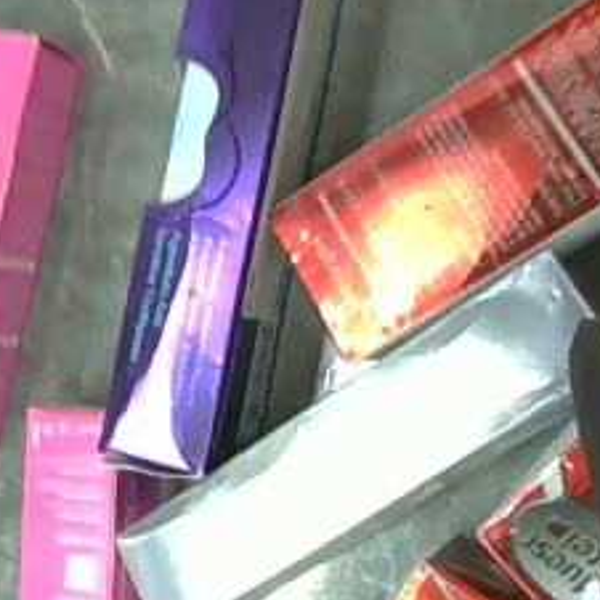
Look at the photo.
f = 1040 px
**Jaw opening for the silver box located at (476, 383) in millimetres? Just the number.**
39

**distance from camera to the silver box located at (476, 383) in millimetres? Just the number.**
299

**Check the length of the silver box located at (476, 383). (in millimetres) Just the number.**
166

